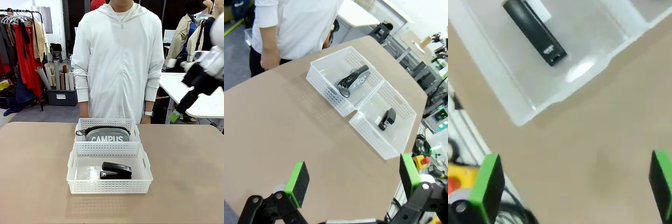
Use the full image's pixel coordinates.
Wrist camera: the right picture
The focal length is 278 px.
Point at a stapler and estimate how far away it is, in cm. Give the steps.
Position in the image: (533, 28)
Edge pixels: (526, 36), (543, 22)
Size in the image = √((543 − 526)² + (36 − 22)²) = 22 px
True size ≈ 3.1 cm
Depth = focal length × true size / size in the image = 278 × 3.1 / 22 = 39.2 cm
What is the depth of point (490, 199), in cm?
11.0
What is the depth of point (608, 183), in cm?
40.7
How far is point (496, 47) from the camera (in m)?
0.454
